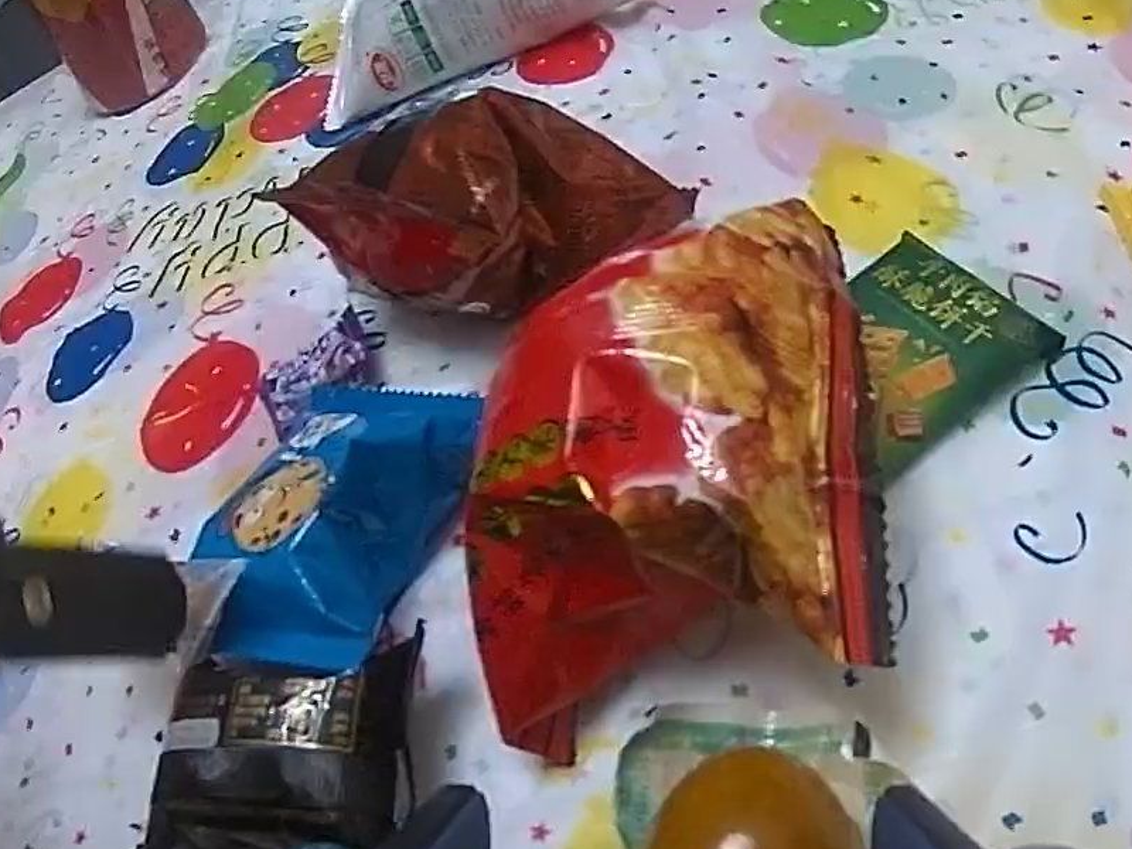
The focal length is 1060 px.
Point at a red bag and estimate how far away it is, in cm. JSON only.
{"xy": [681, 413], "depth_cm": 17.6}
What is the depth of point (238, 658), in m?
0.207
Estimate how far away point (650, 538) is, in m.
0.177
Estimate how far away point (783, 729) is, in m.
0.197
